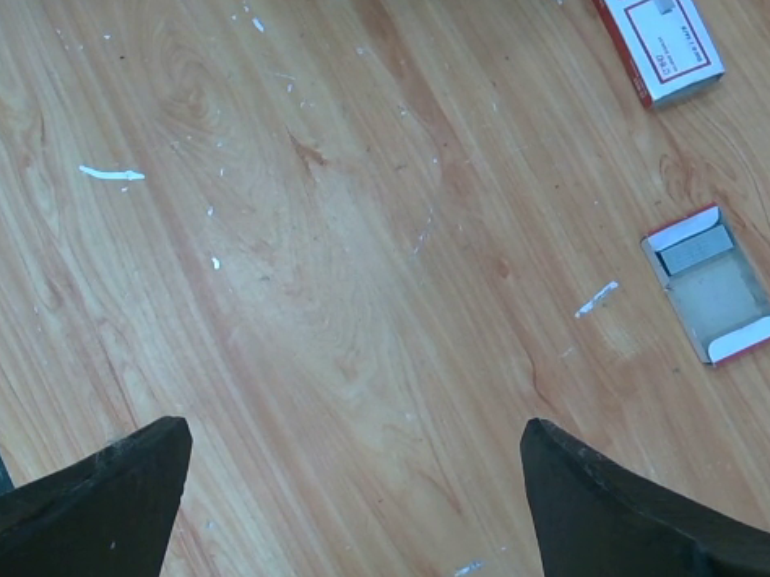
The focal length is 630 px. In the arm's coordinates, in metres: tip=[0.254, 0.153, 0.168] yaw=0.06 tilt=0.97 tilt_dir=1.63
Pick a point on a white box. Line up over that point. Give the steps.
White box: pixel (647, 7)
Where the gripper would land: (366, 424)
Offset right in the image ≈ 0.137 m
Offset up in the image ≈ 0.202 m
Image right, in the arm's axes = (cos(yaw), sin(yaw)) = (cos(0.06), sin(0.06)) = (0.998, 0.060)
Image up, in the arm's axes = (-sin(yaw), cos(yaw)) = (-0.060, 0.998)
Move = offset right × image right + offset up × image up = 0.137 × (0.998, 0.060) + 0.202 × (-0.060, 0.998) = (0.125, 0.210) m
New position = tip + move = (0.254, 0.153) + (0.125, 0.210) = (0.379, 0.363) m
Length of the move = √(0.125² + 0.210²) = 0.244 m
Lined up before moving (within 0.02 m)? 0.244 ≥ 0.02, so no
